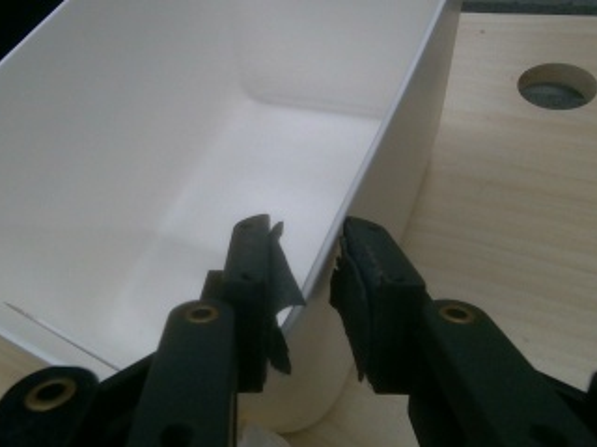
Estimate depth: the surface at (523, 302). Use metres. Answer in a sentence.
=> By my estimate, the surface at (523, 302) is 0.224m from the camera.
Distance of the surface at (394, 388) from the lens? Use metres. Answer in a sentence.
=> The range from the camera to the surface at (394, 388) is 0.079m.
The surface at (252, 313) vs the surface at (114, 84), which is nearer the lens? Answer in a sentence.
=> Between the surface at (252, 313) and the surface at (114, 84), the one more in the foreground is the surface at (252, 313).
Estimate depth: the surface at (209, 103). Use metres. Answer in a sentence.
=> Measured from the camera, the surface at (209, 103) is 0.304m away.
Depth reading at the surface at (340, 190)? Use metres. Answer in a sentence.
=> Seen from the camera, the surface at (340, 190) lies at a depth of 0.277m.
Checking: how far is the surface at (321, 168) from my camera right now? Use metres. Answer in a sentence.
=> The distance between the lens and the surface at (321, 168) is 0.289m.
